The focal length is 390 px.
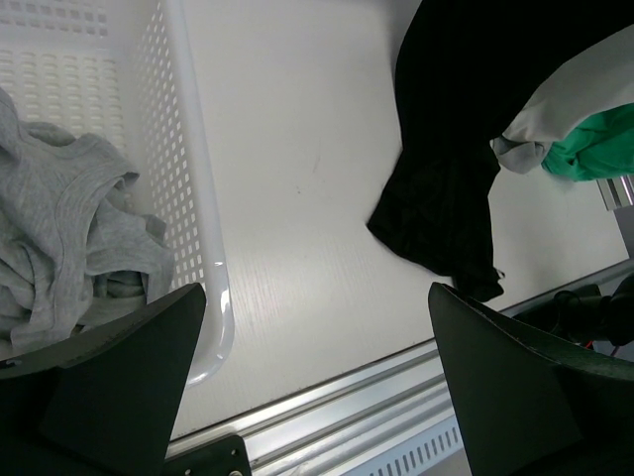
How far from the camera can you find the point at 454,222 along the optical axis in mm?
509

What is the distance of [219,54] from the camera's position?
0.427 meters

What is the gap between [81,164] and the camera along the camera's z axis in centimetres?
28.0

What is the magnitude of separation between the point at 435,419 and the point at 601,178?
482 millimetres

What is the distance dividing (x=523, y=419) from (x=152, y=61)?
363 mm

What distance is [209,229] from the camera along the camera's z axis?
27.8 centimetres

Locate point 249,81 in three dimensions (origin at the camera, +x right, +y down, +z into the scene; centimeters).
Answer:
(-8.0, -18.3, 43.7)

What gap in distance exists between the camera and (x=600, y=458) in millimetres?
63

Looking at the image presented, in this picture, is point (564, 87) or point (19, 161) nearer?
point (19, 161)

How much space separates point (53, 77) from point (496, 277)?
0.554 m

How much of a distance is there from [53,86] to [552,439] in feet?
1.409

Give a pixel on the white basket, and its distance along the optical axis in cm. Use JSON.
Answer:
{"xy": [198, 198], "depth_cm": 28.2}

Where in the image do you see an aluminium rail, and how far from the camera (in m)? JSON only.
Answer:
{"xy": [376, 408], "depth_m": 0.423}

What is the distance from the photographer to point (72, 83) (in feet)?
1.154

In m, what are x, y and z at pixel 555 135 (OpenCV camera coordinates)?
(0.352, -0.162, 0.575)

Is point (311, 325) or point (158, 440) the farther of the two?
point (311, 325)

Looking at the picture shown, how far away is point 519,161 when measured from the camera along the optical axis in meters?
0.602

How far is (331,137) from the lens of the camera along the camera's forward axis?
47.1 centimetres

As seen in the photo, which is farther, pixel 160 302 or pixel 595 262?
pixel 595 262
